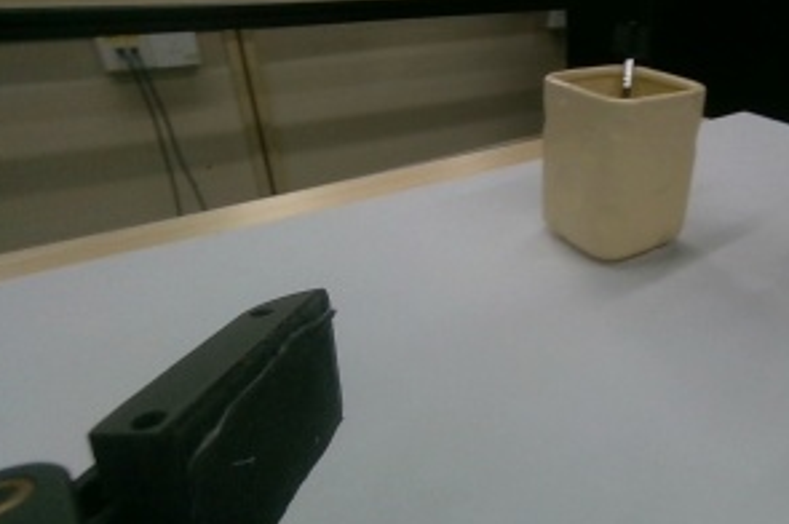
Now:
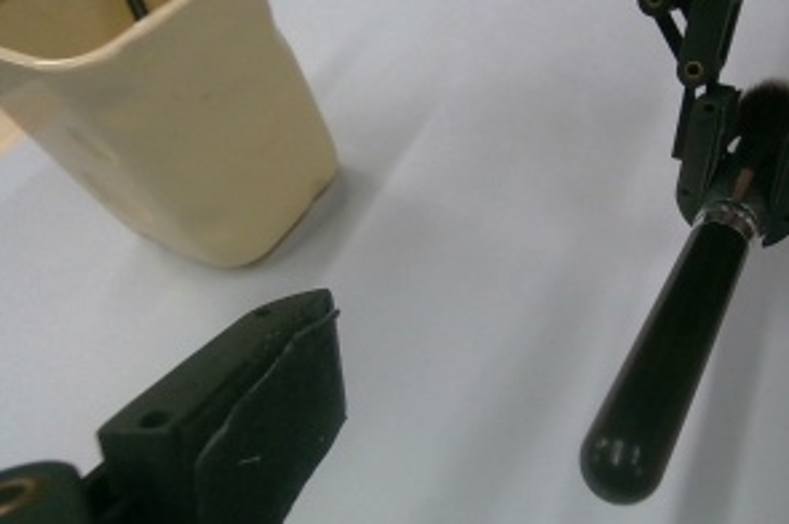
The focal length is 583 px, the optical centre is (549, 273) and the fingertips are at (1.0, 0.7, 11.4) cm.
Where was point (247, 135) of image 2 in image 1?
[656, 178]
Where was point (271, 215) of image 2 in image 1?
[635, 235]
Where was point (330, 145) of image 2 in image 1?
[683, 217]
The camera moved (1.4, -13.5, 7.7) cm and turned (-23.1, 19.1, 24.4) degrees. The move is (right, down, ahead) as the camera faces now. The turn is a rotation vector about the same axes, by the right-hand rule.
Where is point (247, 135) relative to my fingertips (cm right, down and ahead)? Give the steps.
In image 1: (656, 178)
Lens distortion: small
Corrected for the turn = (656, 178) rotated by (23.1, -19.1, -24.4) degrees = (349, -92)
Parallax in y = -92 - 135 = -227 px
Pixels from centre = -92 - 273 = -365 px
Depth = (focal length · move down - pixels from centre · move ahead) / parallax = (583 · (-13.5) - (-365) · 7.7) / (-227) = (-7870.5 - (-2810.5)) / (-227) = -5060 / (-227) = 22.3 cm
Right of the camera ≈ -11.7 cm
Down from the camera ≈ -5.4 cm
Offset = (right, down, depth) - fingertips = (-11.7, -5.4, 22.3) - (1.0, 0.7, 11.4) = (-12.7, -6.1, 10.9) cm
Is that point where the fingertips would close? no
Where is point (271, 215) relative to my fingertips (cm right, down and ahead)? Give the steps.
In image 1: (635, 235)
Lens distortion: small
Corrected for the turn = (635, 235) rotated by (23.1, -19.1, -24.4) degrees = (358, -12)
Parallax in y = -12 - 215 = -227 px
Pixels from centre = -12 - 273 = -285 px
Depth = (focal length · move down - pixels from centre · move ahead) / parallax = (583 · (-13.5) - (-285) · 7.7) / (-227) = (-7870.5 - (-2194.5)) / (-227) = -5676 / (-227) = 25.0 cm
Right of the camera = (x - centre x) · depth / focal length = (271 - 549) · 25.0 / 583 = -11.9 cm
Down from the camera = (y - centre y) · depth / focal length = (215 - 273) · 25.0 / 583 = -2.5 cm
Offset = (right, down, depth) - fingertips = (-11.9, -2.5, 25.0) - (1.0, 0.7, 11.4) = (-12.9, -3.2, 13.6) cm
Is that point where the fingertips would close? no
